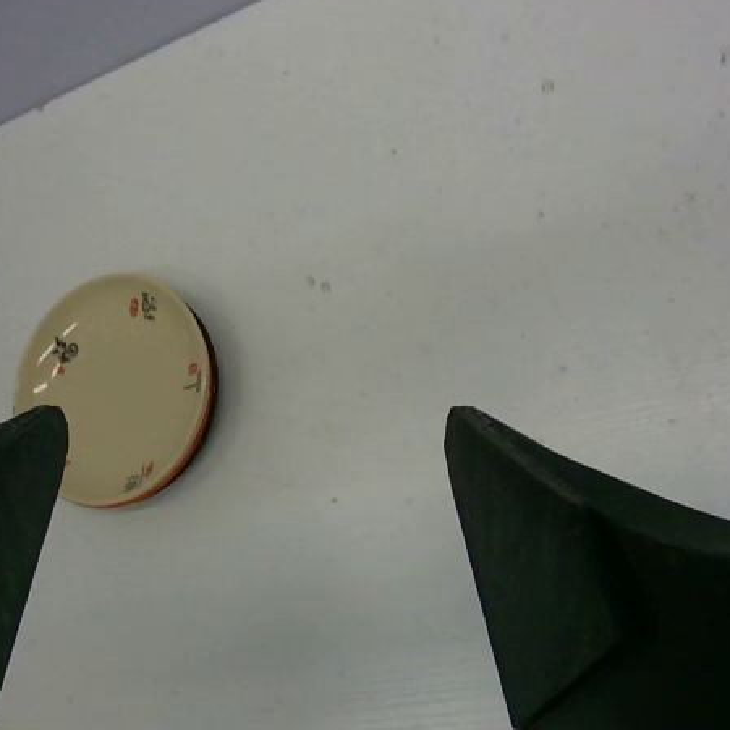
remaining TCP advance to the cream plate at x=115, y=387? 170 mm.
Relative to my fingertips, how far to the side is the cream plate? Left: 104 mm.
